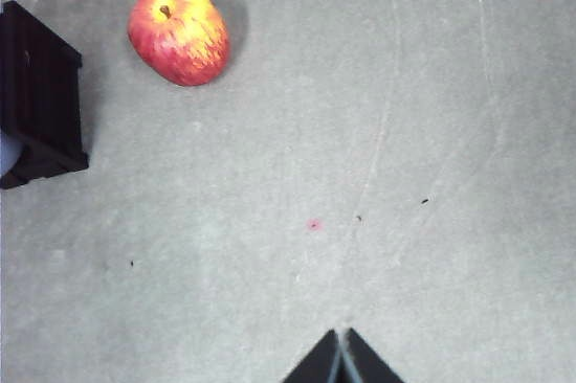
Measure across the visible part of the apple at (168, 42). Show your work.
Physical size ~ 7.4 cm
Opposite edges: (131, 42), (228, 42)
Size in the image = 228 - 131 = 97 px
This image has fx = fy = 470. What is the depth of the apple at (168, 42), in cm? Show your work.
Distance from the camera = focal length * physical size / size in the image = 470 * 7.4 / 97 = 35.9 cm
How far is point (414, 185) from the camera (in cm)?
36.7
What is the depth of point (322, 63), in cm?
40.2
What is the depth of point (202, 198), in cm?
39.7
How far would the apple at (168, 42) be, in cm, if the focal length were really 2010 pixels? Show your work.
Distance from the camera = focal length * physical size / size in the image = 2010 * 7.4 / 97 = 153.3 cm
